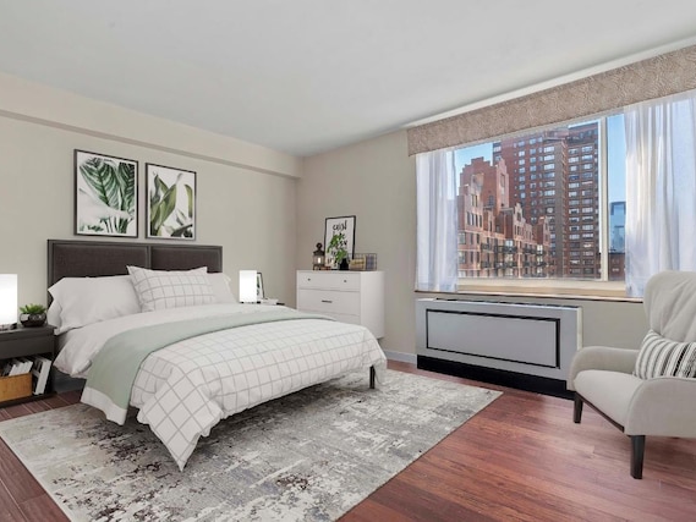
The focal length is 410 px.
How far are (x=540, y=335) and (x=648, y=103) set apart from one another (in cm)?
188

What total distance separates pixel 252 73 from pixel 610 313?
3301 millimetres

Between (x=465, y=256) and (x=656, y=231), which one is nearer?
(x=656, y=231)

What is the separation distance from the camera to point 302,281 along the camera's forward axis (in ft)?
16.0

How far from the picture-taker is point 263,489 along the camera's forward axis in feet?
6.03

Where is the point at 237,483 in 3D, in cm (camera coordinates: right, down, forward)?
(-51, 104, 188)

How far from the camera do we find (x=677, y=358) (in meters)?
2.16

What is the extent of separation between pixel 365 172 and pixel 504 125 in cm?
165

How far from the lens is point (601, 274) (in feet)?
11.0

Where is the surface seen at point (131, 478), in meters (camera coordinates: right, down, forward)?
(-1.03, 1.03, 1.91)

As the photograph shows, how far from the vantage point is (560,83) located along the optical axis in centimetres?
332

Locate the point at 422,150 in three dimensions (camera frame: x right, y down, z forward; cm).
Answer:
(77, -113, 420)

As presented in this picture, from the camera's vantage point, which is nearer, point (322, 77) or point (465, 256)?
point (322, 77)

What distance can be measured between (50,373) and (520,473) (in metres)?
3.29

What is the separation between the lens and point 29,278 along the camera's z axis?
329 centimetres

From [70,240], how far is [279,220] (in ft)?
7.91

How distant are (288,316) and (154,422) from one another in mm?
1344

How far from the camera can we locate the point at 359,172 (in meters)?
4.83

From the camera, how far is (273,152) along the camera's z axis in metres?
5.09

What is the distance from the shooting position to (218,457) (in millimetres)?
2124

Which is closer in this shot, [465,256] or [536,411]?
[536,411]

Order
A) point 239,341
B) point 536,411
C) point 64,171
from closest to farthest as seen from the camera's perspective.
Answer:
point 239,341, point 536,411, point 64,171

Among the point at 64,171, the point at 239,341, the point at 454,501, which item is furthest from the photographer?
the point at 64,171
